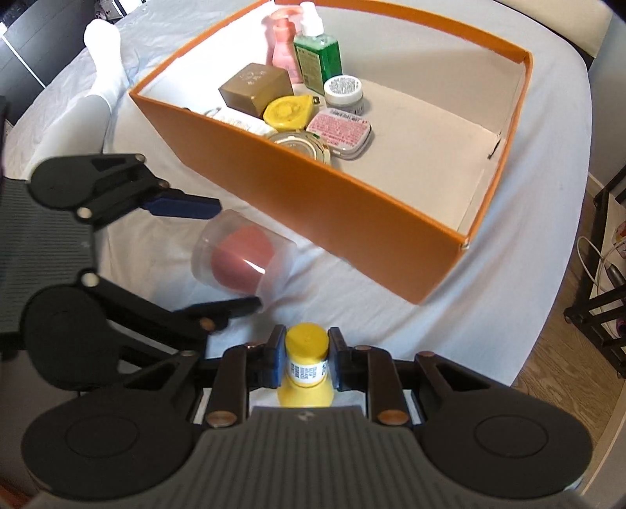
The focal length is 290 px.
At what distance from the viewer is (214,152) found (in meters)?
0.191

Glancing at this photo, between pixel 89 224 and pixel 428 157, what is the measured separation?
258 mm

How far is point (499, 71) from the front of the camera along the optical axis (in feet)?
0.554

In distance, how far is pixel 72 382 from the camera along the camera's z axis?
7.6 centimetres

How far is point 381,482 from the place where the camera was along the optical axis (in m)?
0.038

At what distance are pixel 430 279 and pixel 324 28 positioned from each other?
11.24 inches

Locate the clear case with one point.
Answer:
(245, 260)

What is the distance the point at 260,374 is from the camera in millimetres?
94

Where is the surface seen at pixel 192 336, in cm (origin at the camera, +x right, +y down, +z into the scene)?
(-5.2, 3.2, 12.2)

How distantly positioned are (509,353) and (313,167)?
0.194 m

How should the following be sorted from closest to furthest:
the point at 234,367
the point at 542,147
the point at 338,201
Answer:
the point at 234,367, the point at 338,201, the point at 542,147

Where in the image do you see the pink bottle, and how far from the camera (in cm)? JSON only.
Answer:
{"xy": [283, 42], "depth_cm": 25.3}

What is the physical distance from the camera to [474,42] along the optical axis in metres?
0.161

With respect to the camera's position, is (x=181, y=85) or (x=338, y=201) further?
(x=181, y=85)

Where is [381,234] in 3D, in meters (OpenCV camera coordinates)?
(0.034, -0.015, 0.136)

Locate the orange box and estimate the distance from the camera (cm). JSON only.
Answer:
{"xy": [352, 207], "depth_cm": 13.3}

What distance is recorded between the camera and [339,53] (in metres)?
0.241

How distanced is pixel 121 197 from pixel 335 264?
6.07 inches

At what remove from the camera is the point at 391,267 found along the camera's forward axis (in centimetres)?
16.6

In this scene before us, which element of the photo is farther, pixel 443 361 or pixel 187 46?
pixel 187 46

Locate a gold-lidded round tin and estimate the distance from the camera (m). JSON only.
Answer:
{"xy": [299, 142], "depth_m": 0.244}

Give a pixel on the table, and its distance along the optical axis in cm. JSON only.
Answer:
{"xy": [508, 313], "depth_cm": 18.8}

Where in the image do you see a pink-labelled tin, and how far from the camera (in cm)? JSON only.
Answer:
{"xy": [340, 130], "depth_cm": 24.5}
